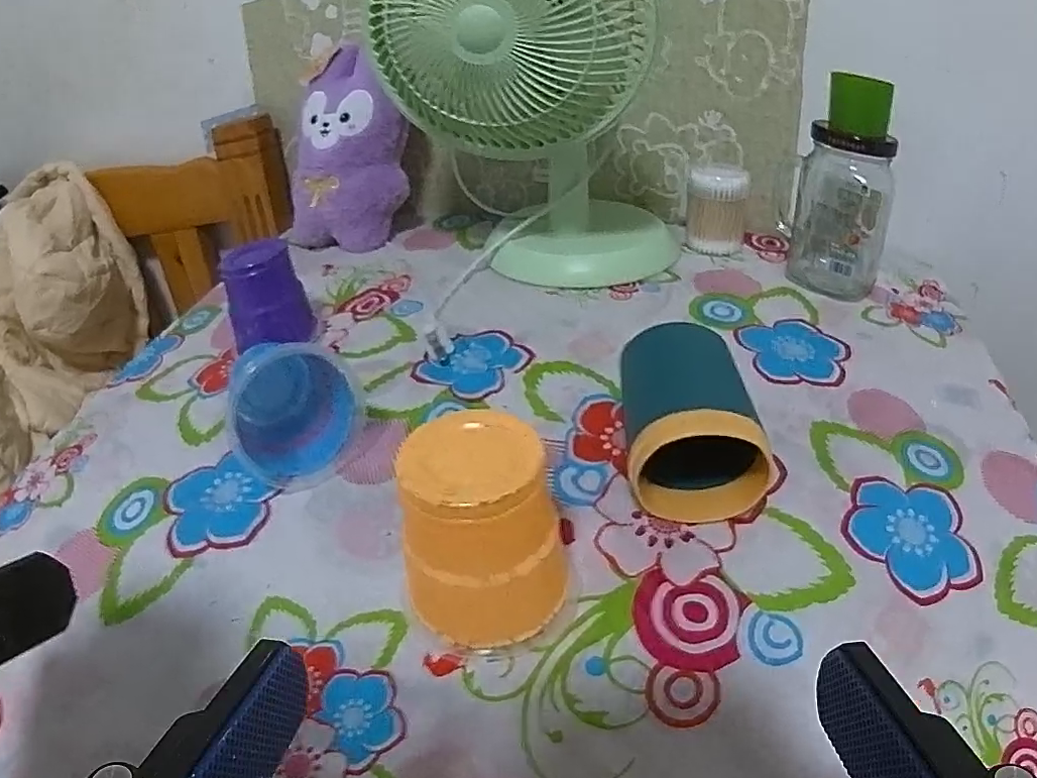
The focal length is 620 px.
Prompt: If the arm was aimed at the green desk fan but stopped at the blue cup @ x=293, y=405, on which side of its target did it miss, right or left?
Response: left

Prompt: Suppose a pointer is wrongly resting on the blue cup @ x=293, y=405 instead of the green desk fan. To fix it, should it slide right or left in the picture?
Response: right

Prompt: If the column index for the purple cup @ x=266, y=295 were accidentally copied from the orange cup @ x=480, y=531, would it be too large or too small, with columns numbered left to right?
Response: too large

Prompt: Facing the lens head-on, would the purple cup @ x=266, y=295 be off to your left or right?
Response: right

